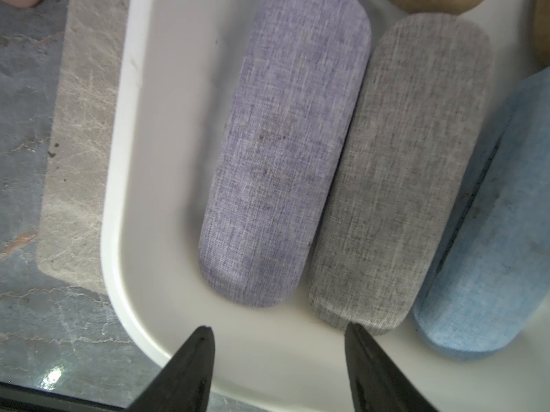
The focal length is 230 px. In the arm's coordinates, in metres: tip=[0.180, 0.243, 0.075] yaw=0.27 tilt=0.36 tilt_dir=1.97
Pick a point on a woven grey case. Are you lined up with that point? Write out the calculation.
Woven grey case: pixel (417, 117)
Where the gripper would land: (283, 299)
Offset right in the image ≈ 0.061 m
Offset up in the image ≈ 0.087 m
Image right, in the arm's axes = (cos(yaw), sin(yaw)) = (cos(0.27), sin(0.27)) = (0.964, 0.267)
Image up, in the arm's axes = (-sin(yaw), cos(yaw)) = (-0.267, 0.964)
Move = offset right × image right + offset up × image up = 0.061 × (0.964, 0.267) + 0.087 × (-0.267, 0.964) = (0.036, 0.100) m
Goal = tip + move = (0.180, 0.243) + (0.036, 0.100) = (0.216, 0.343) m
Distance to move = √(0.036² + 0.100²) = 0.106 m
Lined up (within 0.02 m)? 0.106 ≥ 0.02, so no
